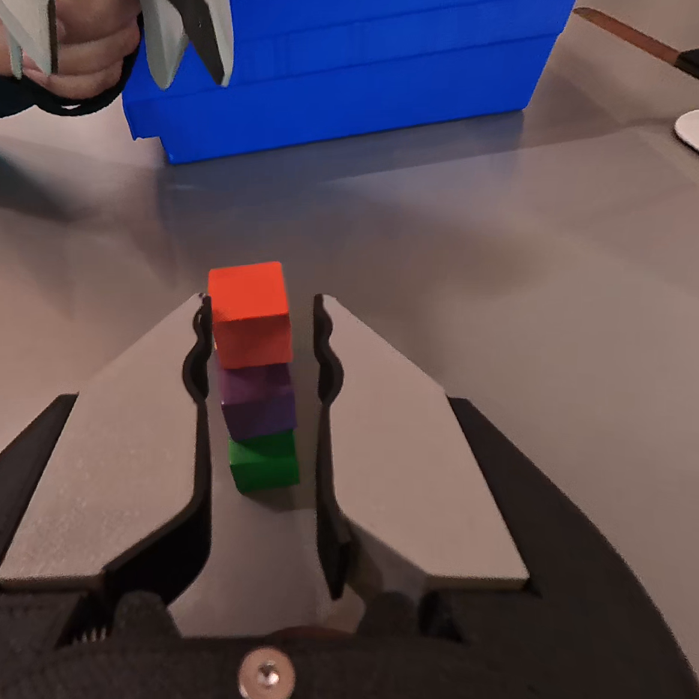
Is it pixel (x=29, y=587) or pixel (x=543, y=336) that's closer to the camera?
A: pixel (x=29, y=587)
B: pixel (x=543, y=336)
A
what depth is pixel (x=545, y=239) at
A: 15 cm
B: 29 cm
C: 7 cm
B
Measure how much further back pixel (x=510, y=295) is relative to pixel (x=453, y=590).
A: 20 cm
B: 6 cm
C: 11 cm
A
